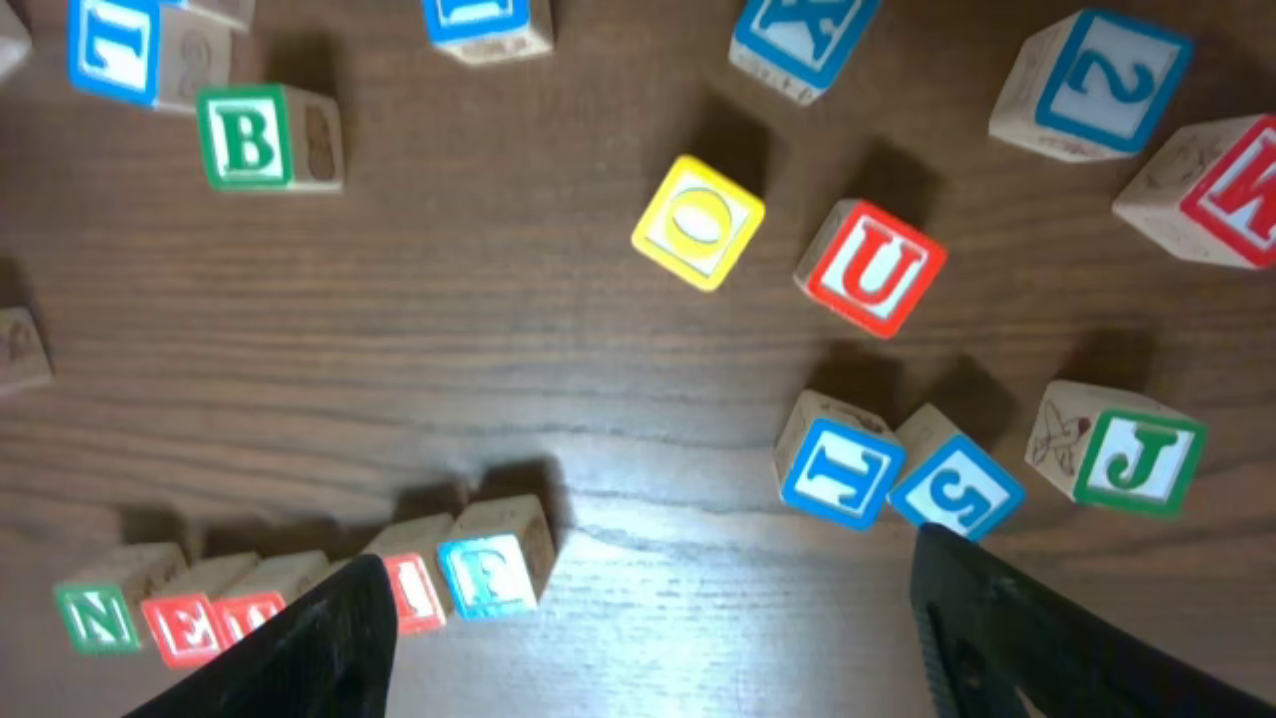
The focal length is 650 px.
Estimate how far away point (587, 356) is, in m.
0.232
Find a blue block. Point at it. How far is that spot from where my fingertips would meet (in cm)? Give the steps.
Where the fingertips would meet: pixel (630, 594), depth ≈ 9.5 cm
Blue block: pixel (959, 491), depth ≈ 19.6 cm
Ahead = object depth - fingertip depth = 19.6 - 9.5 = 10.1 cm
Right of the fingertips ≈ 10.0 cm
Down from the fingertips ≈ 0.6 cm
Straight-line distance = √(ahead² + right² + down²) = √(10.1² + 10.0² + 0.6²) = 14.2 cm
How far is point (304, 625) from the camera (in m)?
0.072
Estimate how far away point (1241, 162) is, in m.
0.166
